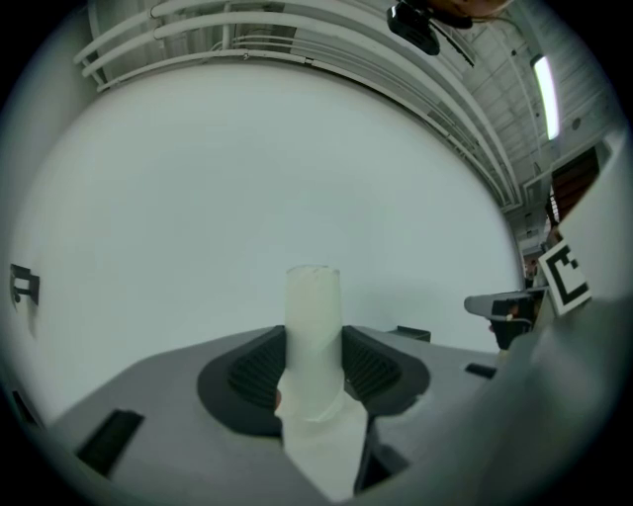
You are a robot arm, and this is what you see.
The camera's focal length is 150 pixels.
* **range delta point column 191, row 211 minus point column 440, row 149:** -56.6 centimeters
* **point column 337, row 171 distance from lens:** 35.0 centimeters
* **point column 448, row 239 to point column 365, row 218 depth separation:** 11.7 centimeters
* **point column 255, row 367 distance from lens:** 6.8 centimeters
